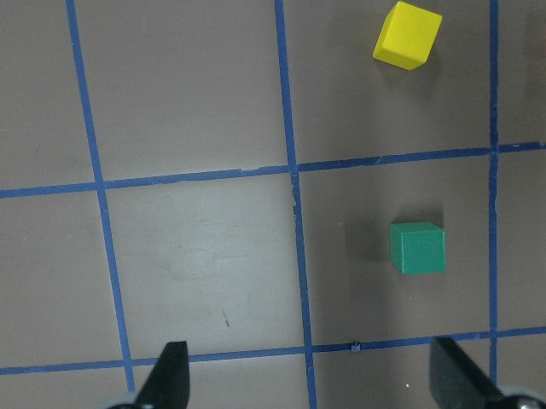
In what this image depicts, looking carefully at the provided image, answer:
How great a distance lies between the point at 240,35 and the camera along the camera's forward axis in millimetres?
459

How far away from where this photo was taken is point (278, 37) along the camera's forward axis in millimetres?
459

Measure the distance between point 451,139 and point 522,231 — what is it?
0.15m

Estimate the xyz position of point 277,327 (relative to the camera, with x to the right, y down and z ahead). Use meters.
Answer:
(0.003, 0.159, 0.516)

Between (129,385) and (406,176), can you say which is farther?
(129,385)

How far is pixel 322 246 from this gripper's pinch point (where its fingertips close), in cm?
34.1

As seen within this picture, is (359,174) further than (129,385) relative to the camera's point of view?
No

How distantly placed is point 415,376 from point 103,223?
0.45 m

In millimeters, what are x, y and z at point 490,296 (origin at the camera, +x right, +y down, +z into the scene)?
(275, 115, 505)

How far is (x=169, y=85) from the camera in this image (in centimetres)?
46.9

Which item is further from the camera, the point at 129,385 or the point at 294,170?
the point at 129,385

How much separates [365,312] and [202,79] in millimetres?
354

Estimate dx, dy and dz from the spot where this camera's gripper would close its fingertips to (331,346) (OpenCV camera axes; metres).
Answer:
(0.061, 0.127, 0.359)

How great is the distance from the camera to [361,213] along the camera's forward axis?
1.609 feet

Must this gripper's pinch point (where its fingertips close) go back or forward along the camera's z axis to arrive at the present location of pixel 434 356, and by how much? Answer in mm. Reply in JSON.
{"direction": "back", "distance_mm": 20}

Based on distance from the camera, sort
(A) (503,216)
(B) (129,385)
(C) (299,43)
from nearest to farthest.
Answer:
(C) (299,43) < (A) (503,216) < (B) (129,385)

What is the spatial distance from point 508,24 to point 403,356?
425 mm

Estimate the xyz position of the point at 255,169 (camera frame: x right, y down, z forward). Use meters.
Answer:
(-0.024, -0.045, 0.483)

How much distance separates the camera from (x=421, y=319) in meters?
0.51

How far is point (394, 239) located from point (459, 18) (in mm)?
266

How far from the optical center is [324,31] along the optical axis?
45.7cm

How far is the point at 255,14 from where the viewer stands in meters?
0.46

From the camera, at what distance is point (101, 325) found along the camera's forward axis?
1.701ft

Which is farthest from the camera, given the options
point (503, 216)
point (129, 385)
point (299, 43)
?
point (129, 385)

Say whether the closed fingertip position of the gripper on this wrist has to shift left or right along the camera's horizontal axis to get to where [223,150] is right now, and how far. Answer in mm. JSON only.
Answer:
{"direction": "left", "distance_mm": 76}

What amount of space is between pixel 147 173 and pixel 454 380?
0.43 metres

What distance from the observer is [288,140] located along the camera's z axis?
1.566ft
